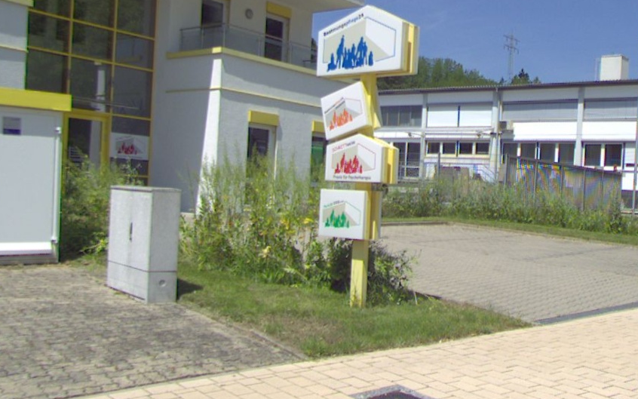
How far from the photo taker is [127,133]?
2054 centimetres

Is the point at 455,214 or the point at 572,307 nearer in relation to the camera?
the point at 572,307

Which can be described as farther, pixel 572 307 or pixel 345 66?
pixel 572 307

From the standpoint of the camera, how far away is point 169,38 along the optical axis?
20687 millimetres

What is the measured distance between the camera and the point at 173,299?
26.2 ft

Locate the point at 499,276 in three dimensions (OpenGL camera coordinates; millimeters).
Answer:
(2703, -1101, -10978)

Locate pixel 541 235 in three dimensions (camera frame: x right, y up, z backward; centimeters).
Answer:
(572, -89, -1880)

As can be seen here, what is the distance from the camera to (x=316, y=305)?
303 inches

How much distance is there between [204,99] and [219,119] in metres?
0.73

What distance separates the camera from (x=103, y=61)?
65.3 ft

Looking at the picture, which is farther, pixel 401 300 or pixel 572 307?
pixel 572 307

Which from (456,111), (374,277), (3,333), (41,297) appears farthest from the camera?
(456,111)

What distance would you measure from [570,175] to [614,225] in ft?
24.9

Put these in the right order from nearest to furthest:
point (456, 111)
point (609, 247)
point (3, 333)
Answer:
point (3, 333), point (609, 247), point (456, 111)

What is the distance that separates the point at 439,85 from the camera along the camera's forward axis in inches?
1775

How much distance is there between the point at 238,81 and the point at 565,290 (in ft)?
38.8

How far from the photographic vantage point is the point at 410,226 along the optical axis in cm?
1894

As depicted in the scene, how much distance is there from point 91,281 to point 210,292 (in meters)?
1.53

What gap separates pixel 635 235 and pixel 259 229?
12.6 meters

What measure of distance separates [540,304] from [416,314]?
89.4 inches

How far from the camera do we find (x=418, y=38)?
7691 mm

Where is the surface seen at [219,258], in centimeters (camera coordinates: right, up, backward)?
(-126, -73, -972)

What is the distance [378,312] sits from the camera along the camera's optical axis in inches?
297
